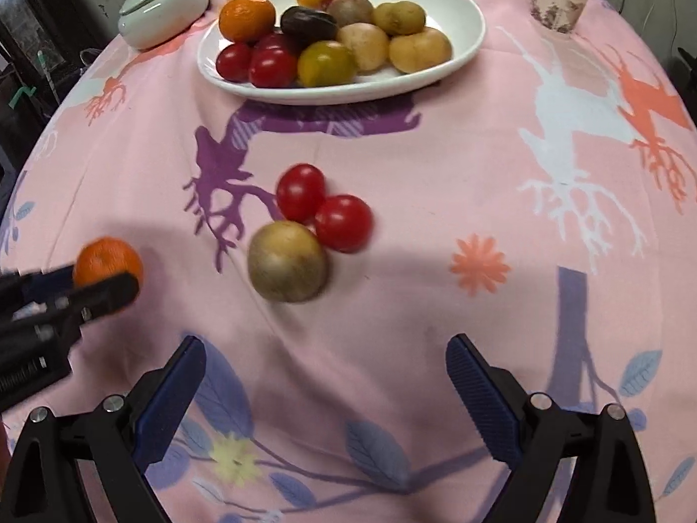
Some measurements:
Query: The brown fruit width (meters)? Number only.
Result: 0.041
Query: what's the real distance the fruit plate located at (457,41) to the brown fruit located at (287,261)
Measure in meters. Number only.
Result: 0.224
